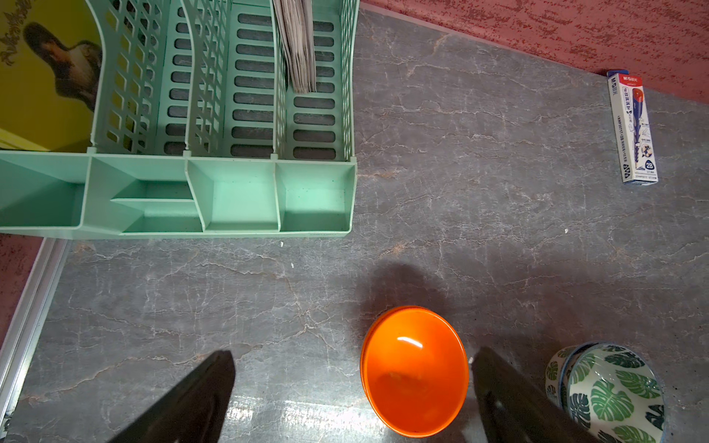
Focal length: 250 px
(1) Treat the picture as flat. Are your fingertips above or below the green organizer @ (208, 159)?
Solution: below
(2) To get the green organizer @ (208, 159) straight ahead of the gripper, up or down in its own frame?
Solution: up
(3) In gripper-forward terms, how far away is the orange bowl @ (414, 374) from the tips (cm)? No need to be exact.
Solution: approximately 12 centimeters
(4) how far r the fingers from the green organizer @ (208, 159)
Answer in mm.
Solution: approximately 223 millimeters
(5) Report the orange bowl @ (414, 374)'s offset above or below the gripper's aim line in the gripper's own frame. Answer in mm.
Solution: 197 millimeters down
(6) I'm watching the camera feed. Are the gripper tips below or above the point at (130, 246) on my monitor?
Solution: below
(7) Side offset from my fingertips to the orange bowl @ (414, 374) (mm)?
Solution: 74 millimeters right
